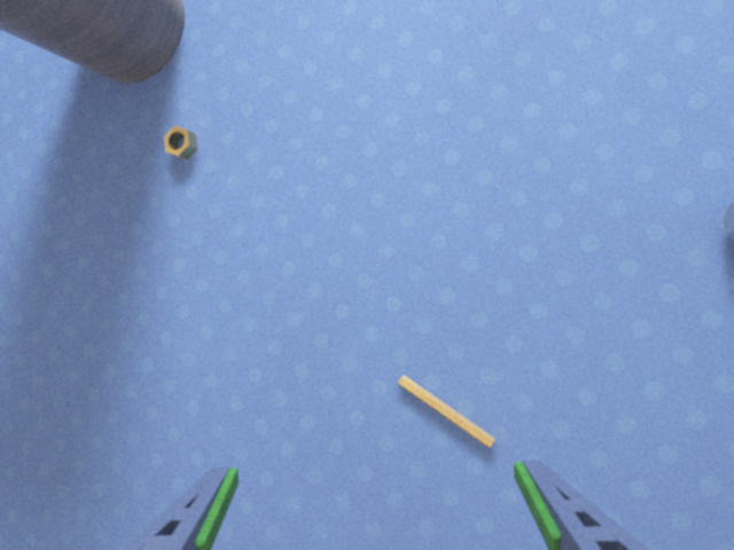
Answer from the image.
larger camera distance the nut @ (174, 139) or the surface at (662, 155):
the nut @ (174, 139)
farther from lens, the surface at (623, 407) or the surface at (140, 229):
the surface at (140, 229)
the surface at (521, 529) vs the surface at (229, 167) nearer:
the surface at (521, 529)
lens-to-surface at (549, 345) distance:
0.171 m
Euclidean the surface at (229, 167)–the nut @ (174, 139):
0.032 m
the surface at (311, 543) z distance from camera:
0.189 m
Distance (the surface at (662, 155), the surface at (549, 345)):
0.079 m
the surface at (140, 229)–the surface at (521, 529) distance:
0.209 m
